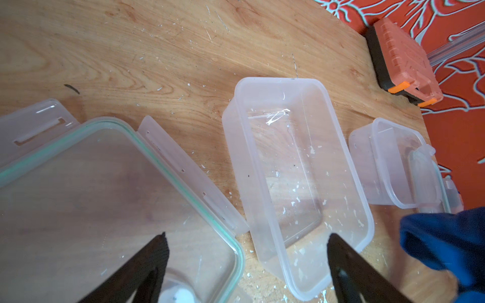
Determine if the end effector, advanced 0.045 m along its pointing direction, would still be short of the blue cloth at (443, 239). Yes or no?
Yes
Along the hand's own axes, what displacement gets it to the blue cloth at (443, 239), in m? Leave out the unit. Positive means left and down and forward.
[-0.276, 0.127, 0.093]
